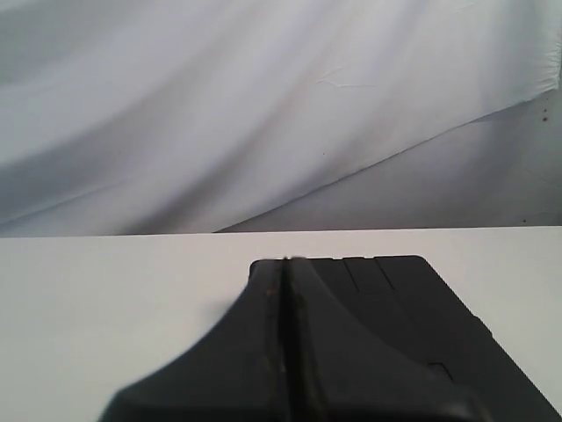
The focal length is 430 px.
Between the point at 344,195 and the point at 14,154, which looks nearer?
the point at 14,154

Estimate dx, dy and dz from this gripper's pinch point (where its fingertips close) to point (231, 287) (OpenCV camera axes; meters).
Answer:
(-0.064, 0.093, 0.440)

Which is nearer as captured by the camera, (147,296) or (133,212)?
(147,296)

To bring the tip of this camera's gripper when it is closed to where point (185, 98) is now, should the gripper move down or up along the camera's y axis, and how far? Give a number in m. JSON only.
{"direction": "up", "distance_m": 0.218}

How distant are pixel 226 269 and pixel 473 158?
2.278 feet

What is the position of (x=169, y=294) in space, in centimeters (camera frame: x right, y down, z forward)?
(-13.8, 12.9, 54.4)

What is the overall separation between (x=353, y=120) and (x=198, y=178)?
35.6 cm

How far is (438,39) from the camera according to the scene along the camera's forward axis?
904 millimetres

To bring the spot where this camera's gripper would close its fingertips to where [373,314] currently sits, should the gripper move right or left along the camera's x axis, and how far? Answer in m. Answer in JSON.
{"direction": "right", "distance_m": 0.089}

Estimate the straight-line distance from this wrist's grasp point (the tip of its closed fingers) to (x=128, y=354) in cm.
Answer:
38.1

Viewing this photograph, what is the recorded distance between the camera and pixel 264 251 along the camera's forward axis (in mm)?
659

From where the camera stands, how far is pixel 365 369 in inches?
2.54

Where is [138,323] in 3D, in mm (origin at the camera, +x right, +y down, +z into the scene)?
(-159, 149, 492)

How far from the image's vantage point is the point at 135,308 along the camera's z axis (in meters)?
0.518

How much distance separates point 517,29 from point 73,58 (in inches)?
35.15

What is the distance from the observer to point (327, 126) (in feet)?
3.066

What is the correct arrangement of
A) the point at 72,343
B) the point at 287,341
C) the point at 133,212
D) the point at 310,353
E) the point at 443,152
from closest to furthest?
the point at 310,353 → the point at 287,341 → the point at 72,343 → the point at 133,212 → the point at 443,152

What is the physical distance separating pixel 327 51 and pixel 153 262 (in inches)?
21.40

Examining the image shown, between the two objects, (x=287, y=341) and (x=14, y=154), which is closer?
(x=287, y=341)

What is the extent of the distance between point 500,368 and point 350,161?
0.655 metres

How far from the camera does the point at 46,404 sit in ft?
1.256

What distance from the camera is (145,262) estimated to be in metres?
0.625

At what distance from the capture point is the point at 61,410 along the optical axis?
1.239ft

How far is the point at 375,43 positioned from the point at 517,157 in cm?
44.7

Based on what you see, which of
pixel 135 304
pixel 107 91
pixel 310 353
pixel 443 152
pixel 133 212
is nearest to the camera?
pixel 310 353

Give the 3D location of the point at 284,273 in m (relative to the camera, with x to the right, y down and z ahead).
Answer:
(0.001, 0.020, 0.105)

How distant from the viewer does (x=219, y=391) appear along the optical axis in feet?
0.185
